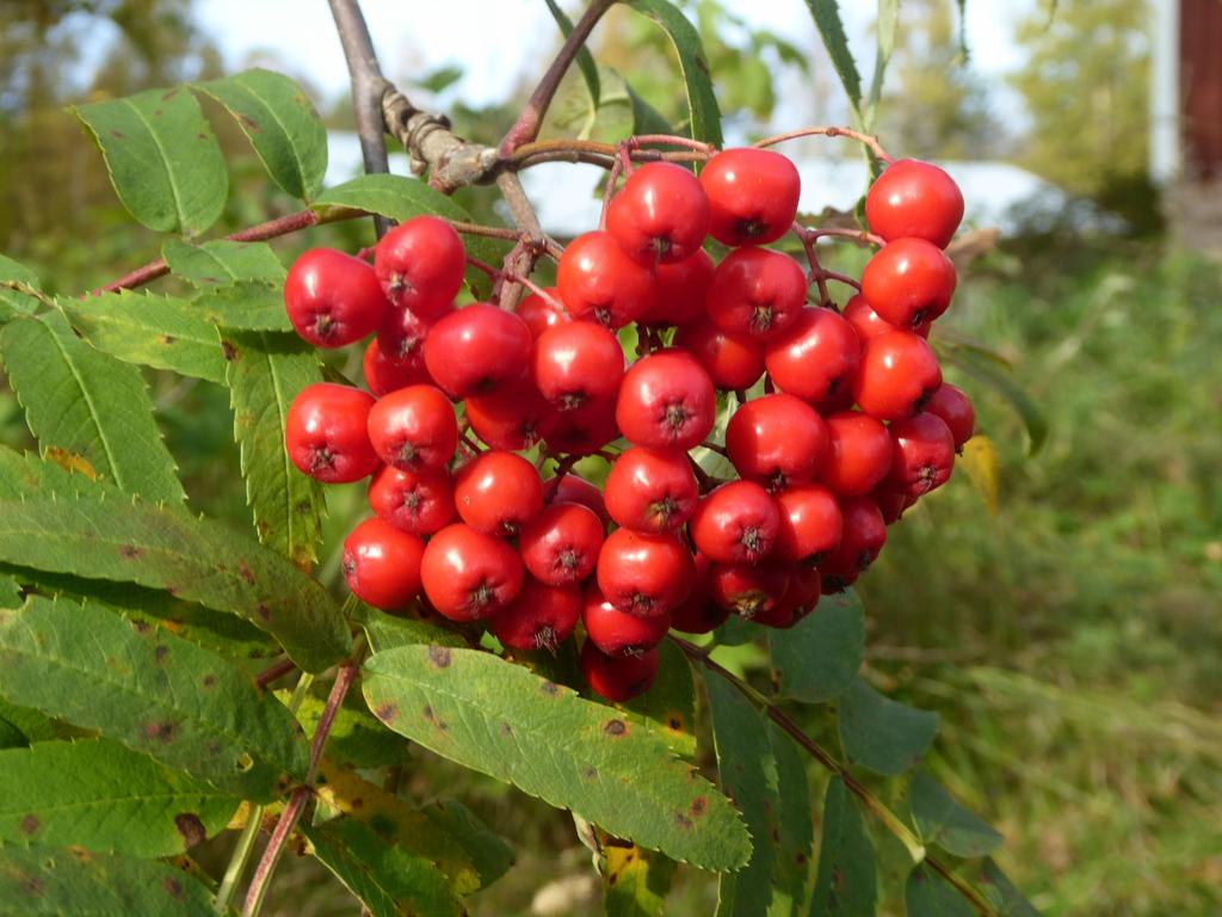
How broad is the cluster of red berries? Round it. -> I'd estimate 6 cm.
